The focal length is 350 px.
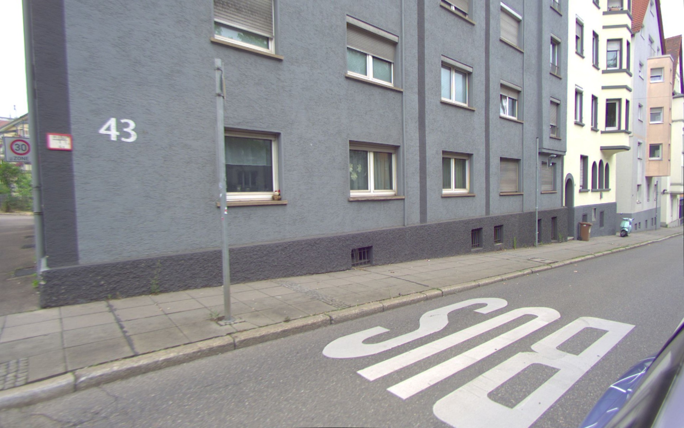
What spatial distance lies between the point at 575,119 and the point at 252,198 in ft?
57.9

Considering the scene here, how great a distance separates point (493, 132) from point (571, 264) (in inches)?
187

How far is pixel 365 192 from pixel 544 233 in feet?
34.5

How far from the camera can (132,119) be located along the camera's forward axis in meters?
5.16

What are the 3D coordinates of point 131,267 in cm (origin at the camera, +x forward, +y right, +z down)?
(511, -297, 80)

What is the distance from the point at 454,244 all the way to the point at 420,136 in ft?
10.9

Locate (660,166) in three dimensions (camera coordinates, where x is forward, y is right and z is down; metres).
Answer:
(28.51, 26.05, -3.39)

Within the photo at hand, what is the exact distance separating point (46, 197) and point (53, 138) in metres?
0.75

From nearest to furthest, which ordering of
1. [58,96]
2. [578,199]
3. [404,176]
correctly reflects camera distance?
1. [58,96]
2. [404,176]
3. [578,199]

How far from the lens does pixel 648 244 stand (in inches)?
685

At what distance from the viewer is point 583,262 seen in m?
10.6

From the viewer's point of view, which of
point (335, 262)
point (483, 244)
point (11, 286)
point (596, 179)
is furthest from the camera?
point (596, 179)

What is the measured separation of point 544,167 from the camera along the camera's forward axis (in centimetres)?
1511

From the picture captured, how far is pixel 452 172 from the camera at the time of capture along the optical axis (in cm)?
1094

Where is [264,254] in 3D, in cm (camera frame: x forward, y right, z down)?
(647, -134, 78)

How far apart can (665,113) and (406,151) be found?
31.7 m

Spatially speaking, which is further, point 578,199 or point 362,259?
point 578,199

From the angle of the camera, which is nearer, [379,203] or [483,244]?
[379,203]

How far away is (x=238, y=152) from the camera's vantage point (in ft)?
21.8

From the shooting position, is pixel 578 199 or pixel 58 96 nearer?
pixel 58 96

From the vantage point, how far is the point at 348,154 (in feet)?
27.5

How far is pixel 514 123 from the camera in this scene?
1310 cm

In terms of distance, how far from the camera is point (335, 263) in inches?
299
